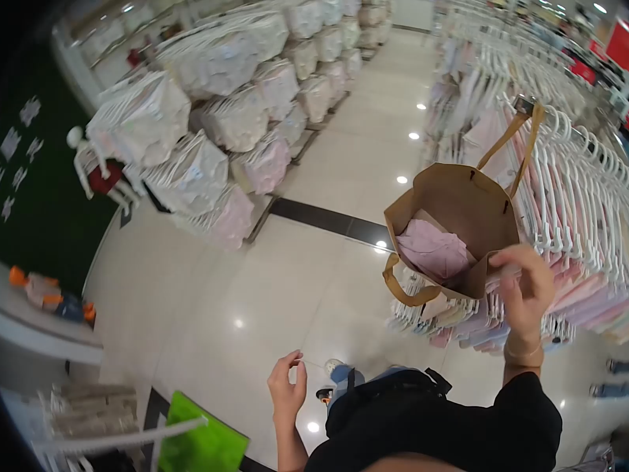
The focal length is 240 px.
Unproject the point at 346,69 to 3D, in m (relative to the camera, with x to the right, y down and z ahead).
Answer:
(0.221, -1.370, 1.637)

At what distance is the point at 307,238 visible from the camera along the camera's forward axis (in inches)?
59.11

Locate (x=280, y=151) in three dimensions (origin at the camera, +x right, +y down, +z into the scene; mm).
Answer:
(-201, -482, 1312)

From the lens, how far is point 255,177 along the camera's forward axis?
1.24 meters

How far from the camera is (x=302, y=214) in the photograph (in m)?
1.62

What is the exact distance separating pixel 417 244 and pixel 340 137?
164.0cm

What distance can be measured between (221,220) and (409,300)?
3.493 ft

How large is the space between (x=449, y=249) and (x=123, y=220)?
258.4 centimetres

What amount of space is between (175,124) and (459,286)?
961mm

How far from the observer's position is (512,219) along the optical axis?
231 millimetres

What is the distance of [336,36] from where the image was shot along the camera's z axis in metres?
1.29

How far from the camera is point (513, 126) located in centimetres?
19.2

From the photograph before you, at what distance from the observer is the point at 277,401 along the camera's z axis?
31.7 cm

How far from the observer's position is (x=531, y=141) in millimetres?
174

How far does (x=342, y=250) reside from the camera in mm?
1449

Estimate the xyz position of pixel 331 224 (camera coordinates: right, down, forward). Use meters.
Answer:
(0.112, -0.072, 1.556)

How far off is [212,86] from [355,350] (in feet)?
4.74

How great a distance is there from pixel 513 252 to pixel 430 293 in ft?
0.43
